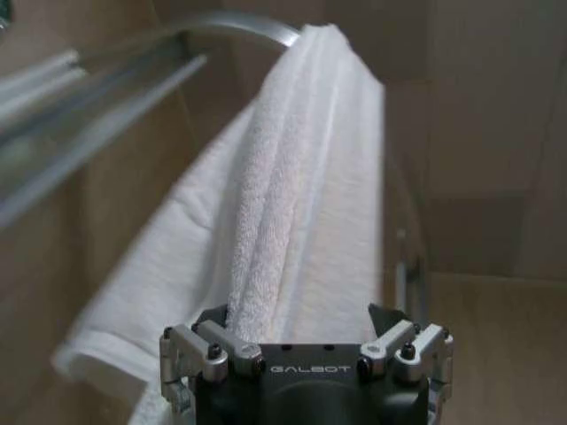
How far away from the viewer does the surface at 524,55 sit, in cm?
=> Approximately 73.4 centimetres.
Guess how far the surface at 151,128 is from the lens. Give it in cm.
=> About 99.4 centimetres.
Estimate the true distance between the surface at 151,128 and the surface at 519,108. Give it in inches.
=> About 44.2 inches, straight-line.
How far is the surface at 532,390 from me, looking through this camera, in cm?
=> Approximately 82.9 centimetres.
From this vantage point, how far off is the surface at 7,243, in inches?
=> About 24.6 inches.
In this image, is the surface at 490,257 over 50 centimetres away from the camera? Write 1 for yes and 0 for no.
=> 1
